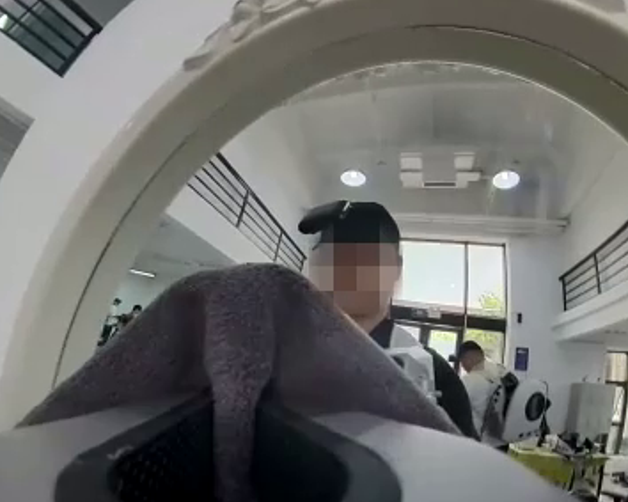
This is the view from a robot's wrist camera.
Operator: What distance separates the cloth located at [236, 339] from the camera?
[A] 5cm [B] 9cm
Robot: B
Operator: Estimate the camera's range to point [11, 398].
[A] 11cm [B] 2cm [C] 6cm [D] 4cm
Robot: A
Operator: Measure the straight-line distance from point [249, 84] to the cloth located at [236, 339].
[A] 3cm [B] 20cm [C] 11cm [D] 6cm
Robot: B
Operator: How far off is point [266, 201] from whoever took this picture?
[A] 478cm [B] 135cm [C] 254cm [D] 901cm
Robot: A
Operator: what depth is point [91, 188] at
[A] 8cm [B] 5cm [C] 16cm [D] 11cm
Robot: C
Operator: How far is point [249, 84] from me, looking through this camera?
[A] 47cm [B] 73cm [C] 30cm [D] 19cm
Robot: D
Operator: What's the distance to point [274, 295] from the camera position?
[A] 9cm [B] 3cm [C] 5cm
Robot: A
